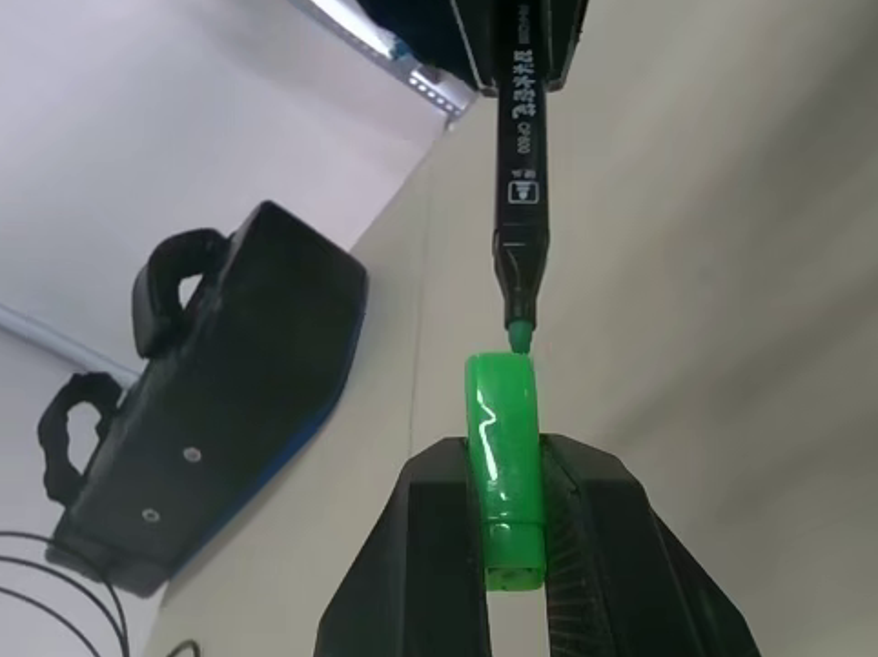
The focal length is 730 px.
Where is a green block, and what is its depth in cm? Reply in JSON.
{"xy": [498, 377], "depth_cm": 10.2}
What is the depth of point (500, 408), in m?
0.10
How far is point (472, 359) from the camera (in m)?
0.11
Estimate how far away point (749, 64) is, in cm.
27.4
